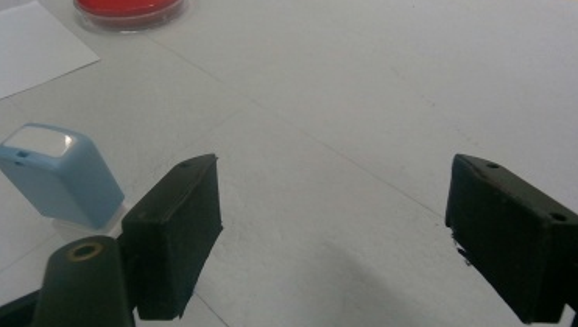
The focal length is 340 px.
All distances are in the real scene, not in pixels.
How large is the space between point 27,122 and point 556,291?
234 mm

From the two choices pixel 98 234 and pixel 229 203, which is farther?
pixel 229 203

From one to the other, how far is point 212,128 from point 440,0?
237 mm

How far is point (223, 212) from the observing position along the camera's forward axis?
0.495ft

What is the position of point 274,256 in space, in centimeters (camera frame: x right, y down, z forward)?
(-0.6, 3.8, 13.8)

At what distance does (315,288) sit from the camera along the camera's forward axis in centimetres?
13.0

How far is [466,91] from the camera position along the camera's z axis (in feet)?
0.683

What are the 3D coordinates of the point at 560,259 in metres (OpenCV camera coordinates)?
(0.054, 0.019, 0.064)

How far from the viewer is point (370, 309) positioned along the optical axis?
0.125 m

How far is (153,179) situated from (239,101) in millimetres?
66

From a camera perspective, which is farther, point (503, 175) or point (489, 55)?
point (489, 55)

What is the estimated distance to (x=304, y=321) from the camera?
122 mm

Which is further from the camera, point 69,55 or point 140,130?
point 69,55

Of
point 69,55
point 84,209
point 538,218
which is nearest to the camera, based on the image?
point 538,218

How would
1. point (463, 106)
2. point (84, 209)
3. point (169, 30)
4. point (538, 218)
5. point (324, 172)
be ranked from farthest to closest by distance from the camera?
1. point (169, 30)
2. point (463, 106)
3. point (324, 172)
4. point (84, 209)
5. point (538, 218)

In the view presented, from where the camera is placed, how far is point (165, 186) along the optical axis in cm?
8.0

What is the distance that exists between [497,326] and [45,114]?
238mm

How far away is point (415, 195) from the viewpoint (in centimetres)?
15.8

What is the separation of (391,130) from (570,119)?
0.370 ft

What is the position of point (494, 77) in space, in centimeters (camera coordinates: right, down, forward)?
(13.8, -5.8, 21.8)

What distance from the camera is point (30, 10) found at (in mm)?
264

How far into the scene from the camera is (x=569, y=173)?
6.61 inches

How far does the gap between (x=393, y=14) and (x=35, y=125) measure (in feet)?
0.845
